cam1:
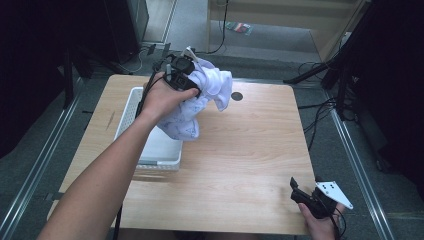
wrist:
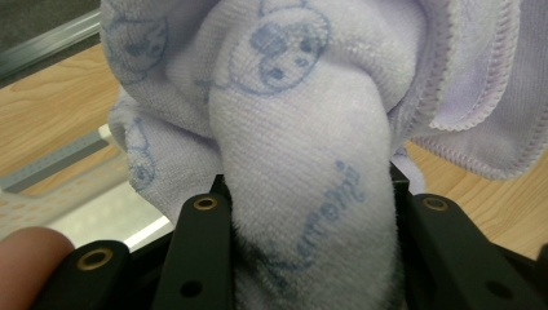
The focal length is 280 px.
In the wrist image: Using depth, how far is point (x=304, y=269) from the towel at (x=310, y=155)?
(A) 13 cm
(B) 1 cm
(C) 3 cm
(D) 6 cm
(C) 3 cm
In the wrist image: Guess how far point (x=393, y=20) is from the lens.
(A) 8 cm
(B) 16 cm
(A) 8 cm
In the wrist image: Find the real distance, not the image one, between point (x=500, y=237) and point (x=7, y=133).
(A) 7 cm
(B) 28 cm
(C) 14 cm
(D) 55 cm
(D) 55 cm
